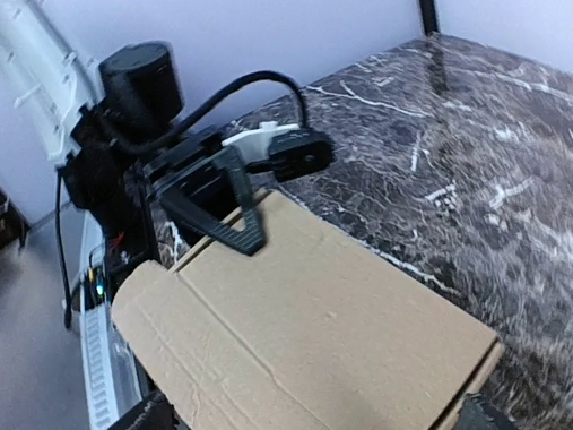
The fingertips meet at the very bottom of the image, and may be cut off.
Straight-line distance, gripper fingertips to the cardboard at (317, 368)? 9.3 cm.
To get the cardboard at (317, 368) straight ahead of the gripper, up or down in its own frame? Down.
